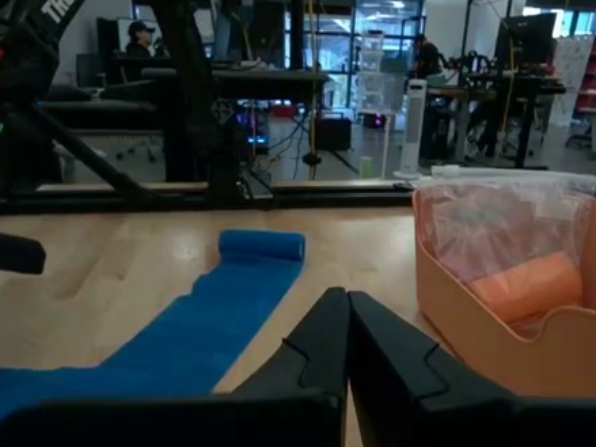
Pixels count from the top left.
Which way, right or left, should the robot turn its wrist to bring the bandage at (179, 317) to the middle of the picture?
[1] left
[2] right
1
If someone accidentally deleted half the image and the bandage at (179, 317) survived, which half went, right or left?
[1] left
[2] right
2
